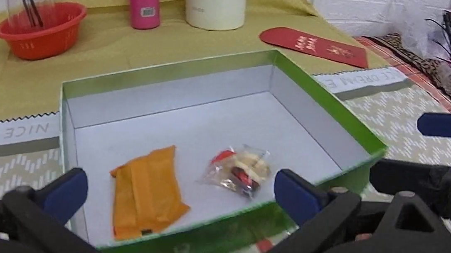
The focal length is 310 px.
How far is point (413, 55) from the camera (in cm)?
74.3
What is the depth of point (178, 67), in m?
0.365
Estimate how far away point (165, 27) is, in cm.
65.0
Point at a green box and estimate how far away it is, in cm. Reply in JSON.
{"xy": [319, 91], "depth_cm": 33.2}
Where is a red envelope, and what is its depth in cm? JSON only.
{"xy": [313, 47], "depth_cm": 56.9}
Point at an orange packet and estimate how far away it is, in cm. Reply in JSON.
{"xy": [149, 193], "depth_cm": 25.8}
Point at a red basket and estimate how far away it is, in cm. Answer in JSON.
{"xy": [41, 33], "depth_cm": 47.0}
